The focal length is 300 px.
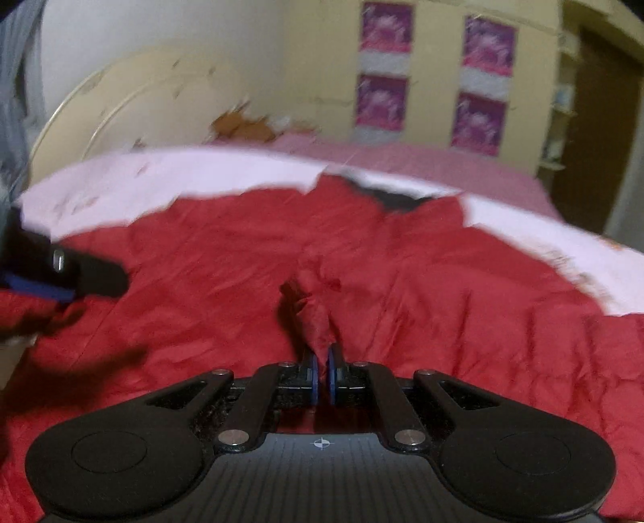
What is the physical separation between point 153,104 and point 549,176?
3059 millimetres

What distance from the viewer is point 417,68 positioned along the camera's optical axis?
1.711 metres

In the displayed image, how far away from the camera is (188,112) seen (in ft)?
4.231

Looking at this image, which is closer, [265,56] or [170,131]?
[170,131]

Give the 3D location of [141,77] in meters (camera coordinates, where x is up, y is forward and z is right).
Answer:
(0.906, 0.930, -0.815)

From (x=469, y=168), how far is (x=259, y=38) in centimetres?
163.2

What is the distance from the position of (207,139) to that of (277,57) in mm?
1005

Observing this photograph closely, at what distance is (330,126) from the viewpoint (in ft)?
7.296

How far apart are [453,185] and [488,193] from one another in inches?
6.38

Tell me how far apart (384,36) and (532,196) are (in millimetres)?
1572

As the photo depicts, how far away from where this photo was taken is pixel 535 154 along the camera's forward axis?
1.713 m

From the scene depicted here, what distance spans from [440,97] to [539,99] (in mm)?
791

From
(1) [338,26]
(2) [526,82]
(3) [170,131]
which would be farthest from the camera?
(1) [338,26]

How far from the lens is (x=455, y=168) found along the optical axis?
133.0 cm

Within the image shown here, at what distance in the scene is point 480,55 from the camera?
4.803ft

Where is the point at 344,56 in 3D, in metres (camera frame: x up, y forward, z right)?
(1.704, 1.830, 0.165)

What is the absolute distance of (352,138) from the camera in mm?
2228

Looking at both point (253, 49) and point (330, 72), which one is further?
point (330, 72)

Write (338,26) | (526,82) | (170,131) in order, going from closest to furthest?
(170,131) < (526,82) < (338,26)

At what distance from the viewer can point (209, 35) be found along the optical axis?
1.182m

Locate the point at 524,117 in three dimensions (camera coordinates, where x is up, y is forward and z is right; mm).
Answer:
(1194, 1598, 1483)

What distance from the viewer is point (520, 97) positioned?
1.522 meters

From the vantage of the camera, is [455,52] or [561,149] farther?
[561,149]
